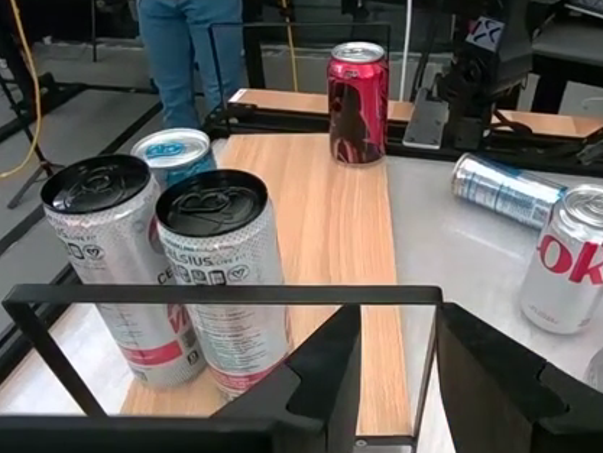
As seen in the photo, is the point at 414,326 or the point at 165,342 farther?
the point at 414,326

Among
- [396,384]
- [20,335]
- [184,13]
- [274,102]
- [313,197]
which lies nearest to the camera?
[396,384]

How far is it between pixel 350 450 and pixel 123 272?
209 mm

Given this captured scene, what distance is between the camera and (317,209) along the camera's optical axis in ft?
1.59

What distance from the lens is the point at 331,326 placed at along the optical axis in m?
0.09

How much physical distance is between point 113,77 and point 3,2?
3.762ft

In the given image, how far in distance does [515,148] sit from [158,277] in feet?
1.72

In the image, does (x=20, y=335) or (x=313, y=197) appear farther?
(x=313, y=197)

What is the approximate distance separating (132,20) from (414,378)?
13.037 feet

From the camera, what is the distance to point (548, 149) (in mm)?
596

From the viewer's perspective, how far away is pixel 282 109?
760 millimetres

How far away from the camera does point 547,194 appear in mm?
469

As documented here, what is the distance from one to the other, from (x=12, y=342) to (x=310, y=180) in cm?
31.5

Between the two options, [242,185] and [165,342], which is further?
[165,342]

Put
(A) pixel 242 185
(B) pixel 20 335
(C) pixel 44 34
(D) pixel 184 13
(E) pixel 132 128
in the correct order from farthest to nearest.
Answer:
1. (C) pixel 44 34
2. (E) pixel 132 128
3. (D) pixel 184 13
4. (B) pixel 20 335
5. (A) pixel 242 185

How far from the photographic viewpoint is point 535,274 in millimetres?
372

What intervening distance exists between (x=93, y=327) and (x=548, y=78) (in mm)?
810

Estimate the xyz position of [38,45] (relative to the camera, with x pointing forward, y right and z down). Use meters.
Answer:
(3.937, -2.053, -1.419)

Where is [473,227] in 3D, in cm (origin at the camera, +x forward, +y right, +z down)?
(50.7, 19.3, 0.2)

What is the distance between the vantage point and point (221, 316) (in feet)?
0.82

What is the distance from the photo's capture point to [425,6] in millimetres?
892

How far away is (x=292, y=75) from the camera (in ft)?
10.08

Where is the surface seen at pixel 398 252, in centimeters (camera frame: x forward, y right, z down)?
(48.8, 10.3, 2.8)
